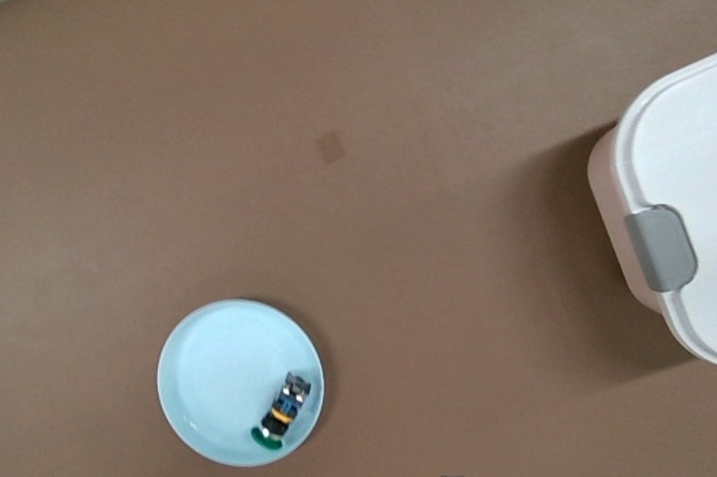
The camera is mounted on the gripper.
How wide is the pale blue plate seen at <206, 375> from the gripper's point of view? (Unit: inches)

7.4 in

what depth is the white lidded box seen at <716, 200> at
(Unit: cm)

41.9 cm

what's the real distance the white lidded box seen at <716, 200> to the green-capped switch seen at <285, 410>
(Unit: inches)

16.6 in

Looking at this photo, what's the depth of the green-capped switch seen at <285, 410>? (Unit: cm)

59.1 cm

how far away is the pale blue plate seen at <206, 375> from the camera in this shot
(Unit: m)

0.636 m

